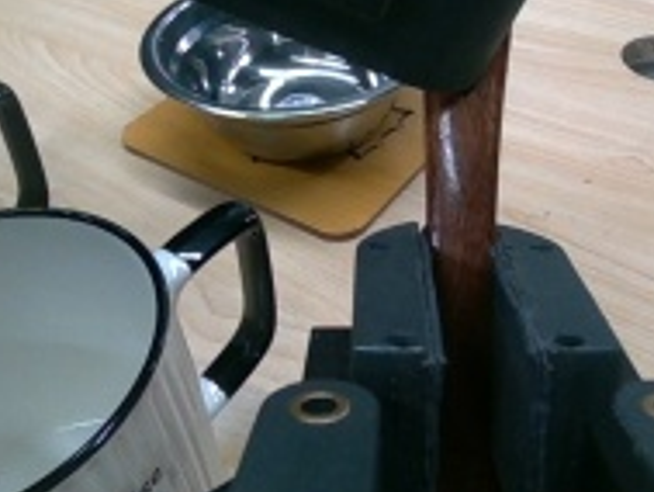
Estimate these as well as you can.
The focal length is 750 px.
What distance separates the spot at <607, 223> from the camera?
~30.7cm

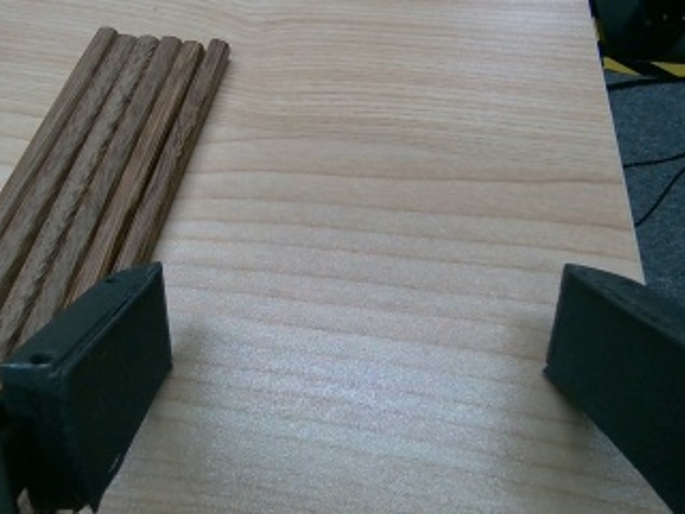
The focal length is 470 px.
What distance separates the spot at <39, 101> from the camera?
~13.4cm

